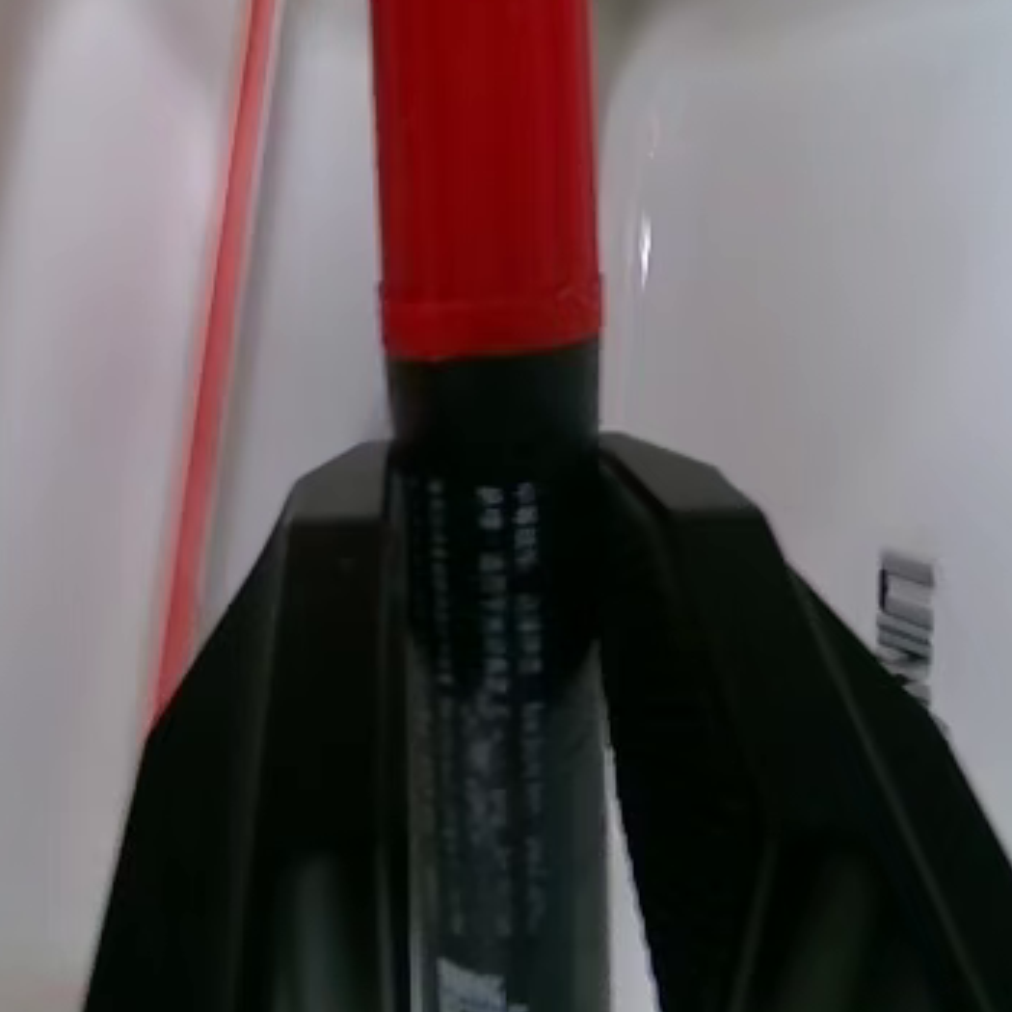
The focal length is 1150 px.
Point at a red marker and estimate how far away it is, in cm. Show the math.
Position in the image: (484, 169)
Edges: (390, 481), (593, 474)
Apparent size = √((593 - 390)² + (481 - 474)²) = 203 px
Real size ≈ 1.6 cm
Distance from the camera = focal length · real size / apparent size = 1150 · 1.6 / 203 = 9.1 cm
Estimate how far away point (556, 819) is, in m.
0.094
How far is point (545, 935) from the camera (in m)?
0.096
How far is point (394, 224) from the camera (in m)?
0.089
